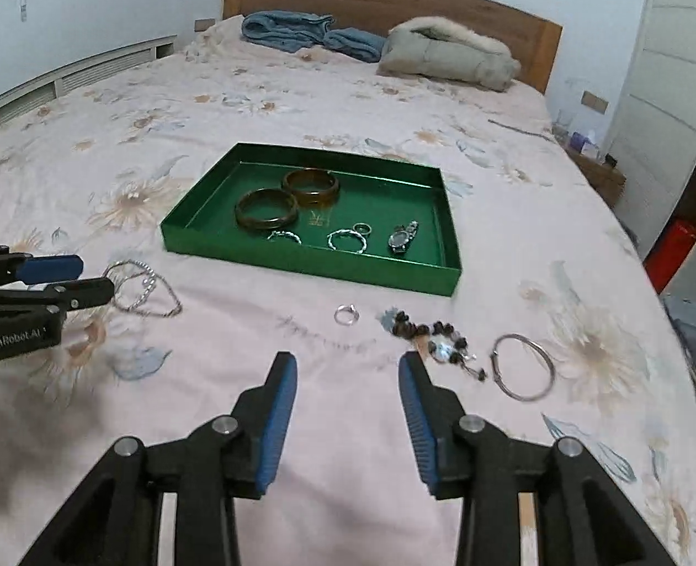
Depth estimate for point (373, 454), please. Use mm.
204 millimeters
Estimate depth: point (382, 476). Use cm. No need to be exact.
19 centimeters
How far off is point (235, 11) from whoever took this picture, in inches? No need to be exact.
56 inches
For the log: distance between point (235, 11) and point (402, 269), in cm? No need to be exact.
203 centimeters
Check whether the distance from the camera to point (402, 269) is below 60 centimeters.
yes
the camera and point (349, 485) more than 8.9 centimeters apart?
yes
